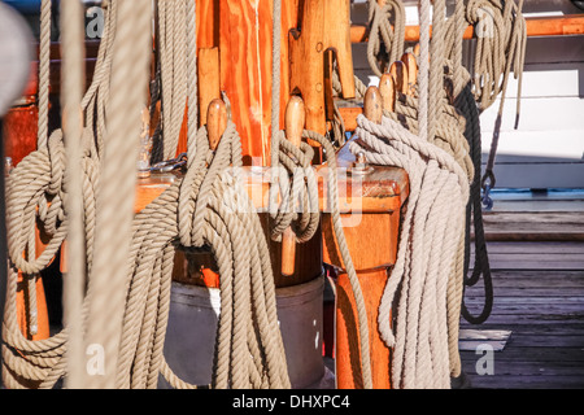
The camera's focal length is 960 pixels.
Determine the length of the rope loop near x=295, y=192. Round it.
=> In real life, the rope loop near x=295, y=192 is about 25 cm long.
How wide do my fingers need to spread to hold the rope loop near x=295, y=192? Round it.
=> The rope loop near x=295, y=192 measures 10 cm across.
